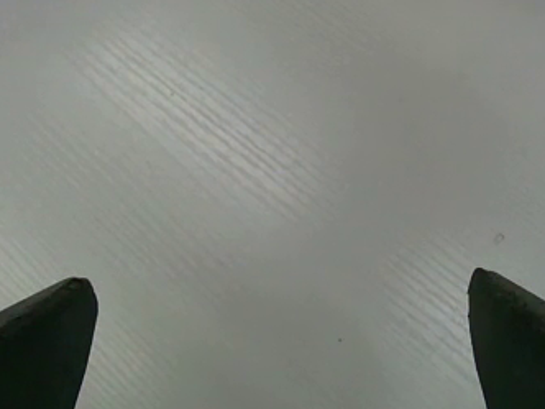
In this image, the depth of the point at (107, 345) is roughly 31.8 cm.
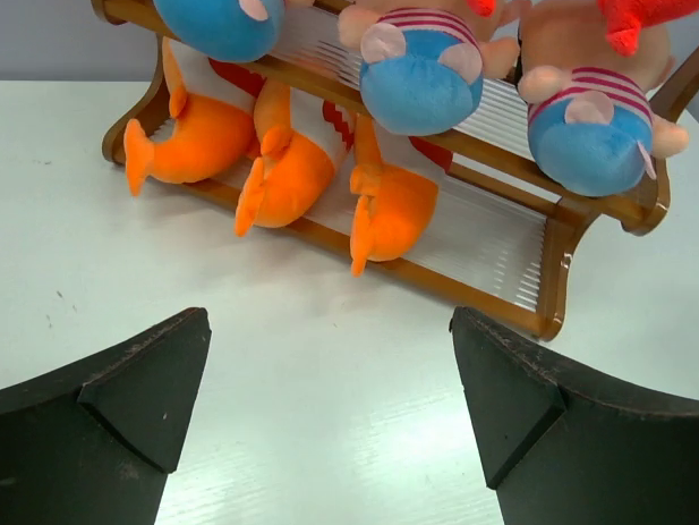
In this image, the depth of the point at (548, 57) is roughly 32.4 cm.
